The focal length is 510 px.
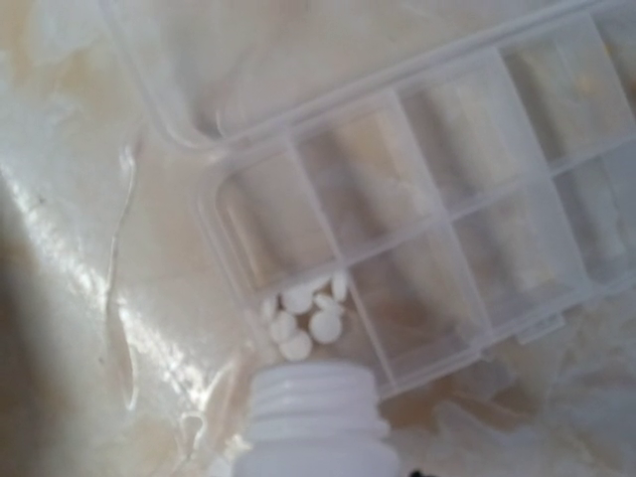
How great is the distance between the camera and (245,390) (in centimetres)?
13.2

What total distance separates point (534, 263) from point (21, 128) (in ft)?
0.474

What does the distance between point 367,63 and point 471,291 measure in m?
0.064

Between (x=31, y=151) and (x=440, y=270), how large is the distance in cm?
11.6

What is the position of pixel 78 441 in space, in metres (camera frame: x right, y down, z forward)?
(-0.069, 0.060, 0.135)

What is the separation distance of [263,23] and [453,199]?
0.066 m

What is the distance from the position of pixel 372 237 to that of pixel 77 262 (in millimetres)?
80

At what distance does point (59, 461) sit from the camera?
0.446 ft

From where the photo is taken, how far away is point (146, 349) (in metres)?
0.132

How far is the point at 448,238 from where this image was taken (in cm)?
12.7

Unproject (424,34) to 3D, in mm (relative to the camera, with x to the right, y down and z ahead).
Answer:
(29, -52, 123)

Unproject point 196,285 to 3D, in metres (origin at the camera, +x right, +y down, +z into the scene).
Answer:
(-0.030, 0.012, 0.130)

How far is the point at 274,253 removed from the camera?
129 mm

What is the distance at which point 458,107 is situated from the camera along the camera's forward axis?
124 millimetres

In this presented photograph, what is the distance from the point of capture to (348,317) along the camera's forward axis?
0.129 metres

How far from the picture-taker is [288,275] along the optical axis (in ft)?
0.423

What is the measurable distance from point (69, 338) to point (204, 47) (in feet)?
0.288

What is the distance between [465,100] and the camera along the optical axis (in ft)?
0.406
